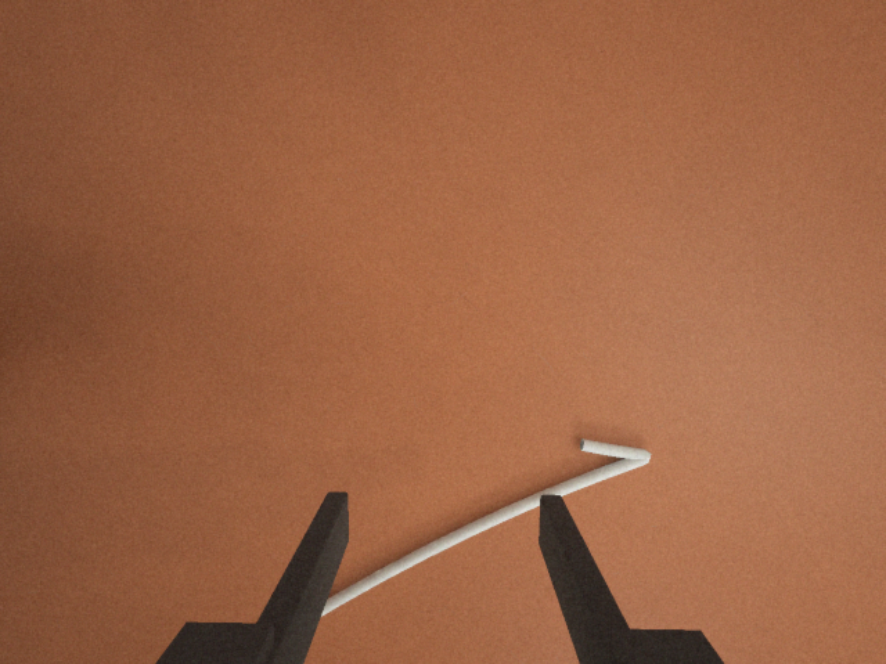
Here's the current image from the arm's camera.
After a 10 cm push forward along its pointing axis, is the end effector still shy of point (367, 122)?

No

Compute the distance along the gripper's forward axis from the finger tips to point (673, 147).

~7.8 cm

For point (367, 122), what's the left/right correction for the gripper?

3.7 cm left

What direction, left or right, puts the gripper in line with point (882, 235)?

Right

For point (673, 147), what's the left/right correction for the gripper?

10.7 cm right

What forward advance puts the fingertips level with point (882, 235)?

~7.7 cm

